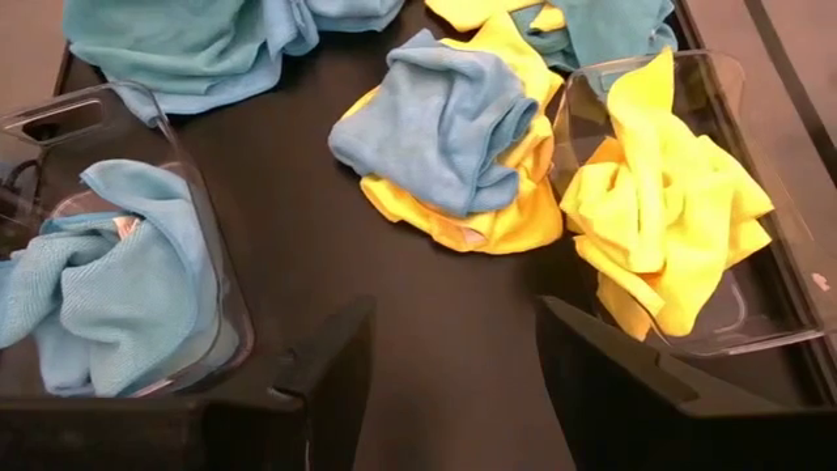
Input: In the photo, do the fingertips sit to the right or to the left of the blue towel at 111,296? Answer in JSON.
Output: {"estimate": "right"}
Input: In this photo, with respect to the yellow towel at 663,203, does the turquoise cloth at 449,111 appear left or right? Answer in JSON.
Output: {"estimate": "left"}
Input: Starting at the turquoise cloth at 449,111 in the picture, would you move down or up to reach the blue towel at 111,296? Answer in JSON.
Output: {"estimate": "down"}
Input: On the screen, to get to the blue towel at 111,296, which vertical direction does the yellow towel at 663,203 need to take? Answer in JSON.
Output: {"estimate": "down"}
